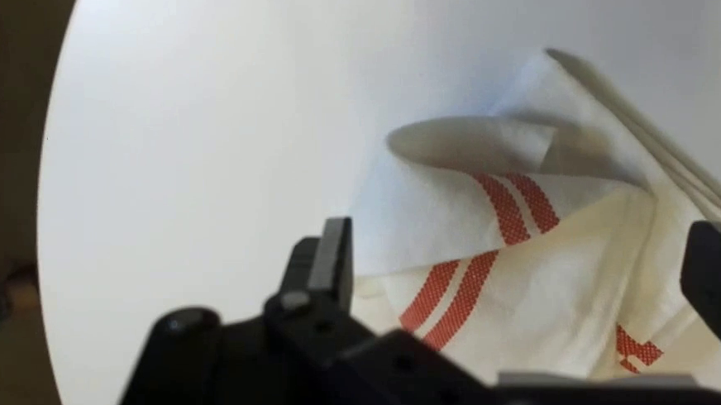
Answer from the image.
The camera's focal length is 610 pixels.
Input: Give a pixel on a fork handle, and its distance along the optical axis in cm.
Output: No fork handle in view, so I can't say.
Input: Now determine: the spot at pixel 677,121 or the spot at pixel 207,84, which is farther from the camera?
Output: The spot at pixel 207,84.
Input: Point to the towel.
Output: 533,296
